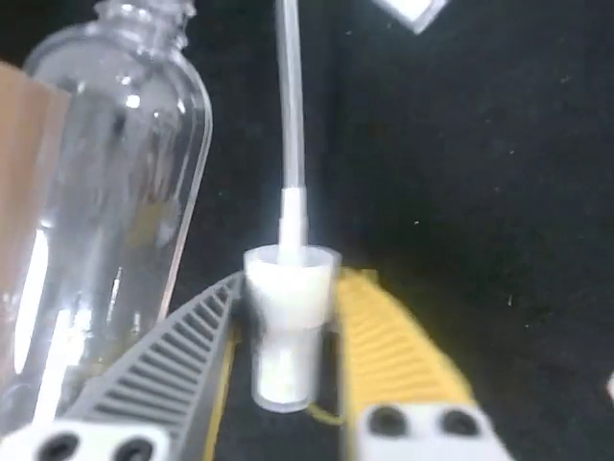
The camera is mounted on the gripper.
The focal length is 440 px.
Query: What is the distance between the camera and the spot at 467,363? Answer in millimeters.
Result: Approx. 143 millimeters.
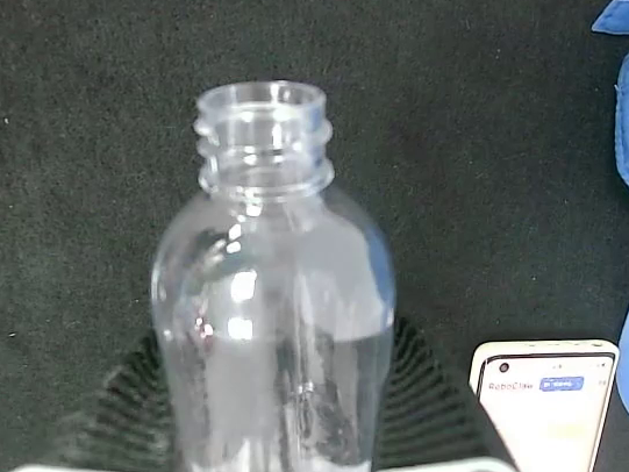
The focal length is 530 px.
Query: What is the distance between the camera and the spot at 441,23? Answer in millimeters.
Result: Approx. 211 millimeters.
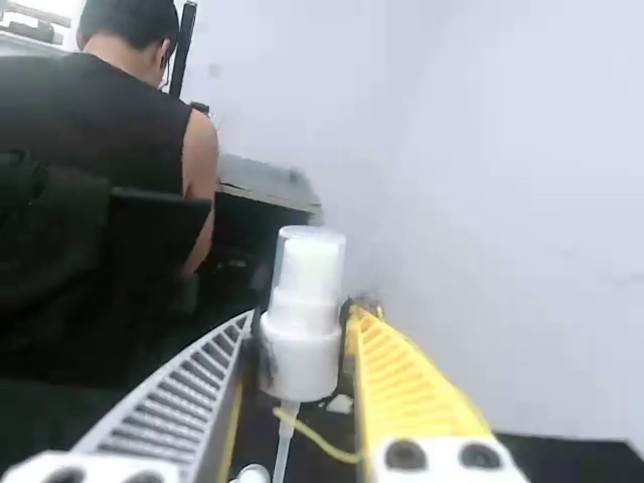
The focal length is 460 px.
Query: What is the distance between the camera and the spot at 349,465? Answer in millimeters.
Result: Approx. 545 millimeters.
